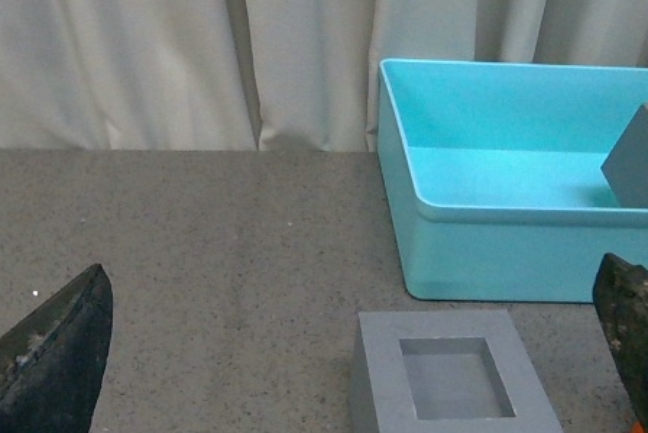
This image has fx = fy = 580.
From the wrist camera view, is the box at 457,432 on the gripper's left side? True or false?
false
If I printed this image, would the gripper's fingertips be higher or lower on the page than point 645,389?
higher
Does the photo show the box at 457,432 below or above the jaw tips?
below
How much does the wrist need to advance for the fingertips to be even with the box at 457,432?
0.098 meters
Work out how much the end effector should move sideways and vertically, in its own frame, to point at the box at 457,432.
0.070 meters right, 0.179 meters down
